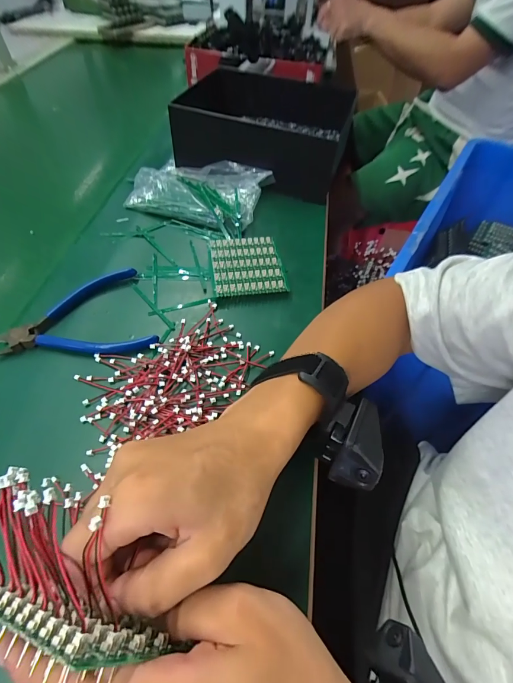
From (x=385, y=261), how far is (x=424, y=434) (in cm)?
34.1

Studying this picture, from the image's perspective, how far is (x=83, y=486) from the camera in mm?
247

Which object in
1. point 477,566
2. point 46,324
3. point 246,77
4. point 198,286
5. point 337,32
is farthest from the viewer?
point 337,32

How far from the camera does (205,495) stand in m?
0.159

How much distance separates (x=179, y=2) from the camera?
921 mm

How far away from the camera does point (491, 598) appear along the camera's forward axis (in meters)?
0.259

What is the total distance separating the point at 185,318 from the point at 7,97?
89.6 cm

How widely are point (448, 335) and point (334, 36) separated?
3.167ft

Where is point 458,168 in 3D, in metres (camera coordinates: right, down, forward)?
(0.374, -0.321, 0.630)

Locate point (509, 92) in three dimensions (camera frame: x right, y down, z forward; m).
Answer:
(0.576, -0.567, 0.773)

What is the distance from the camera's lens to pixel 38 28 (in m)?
1.052

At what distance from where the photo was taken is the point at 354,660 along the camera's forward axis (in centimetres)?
35.4

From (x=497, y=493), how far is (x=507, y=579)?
0.203 feet

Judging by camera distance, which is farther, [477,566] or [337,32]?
[337,32]

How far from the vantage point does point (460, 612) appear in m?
0.285

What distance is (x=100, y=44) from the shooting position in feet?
3.486

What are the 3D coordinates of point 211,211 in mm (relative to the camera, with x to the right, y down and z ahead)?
(-58, -165, 432)

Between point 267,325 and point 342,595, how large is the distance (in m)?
0.335

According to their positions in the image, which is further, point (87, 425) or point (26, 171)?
point (26, 171)

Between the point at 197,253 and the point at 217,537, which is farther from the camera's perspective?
the point at 197,253

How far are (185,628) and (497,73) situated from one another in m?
1.082

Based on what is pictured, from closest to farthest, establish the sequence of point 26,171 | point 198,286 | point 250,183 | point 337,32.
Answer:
point 198,286 < point 250,183 < point 337,32 < point 26,171

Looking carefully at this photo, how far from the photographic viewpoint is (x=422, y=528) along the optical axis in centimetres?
34.0
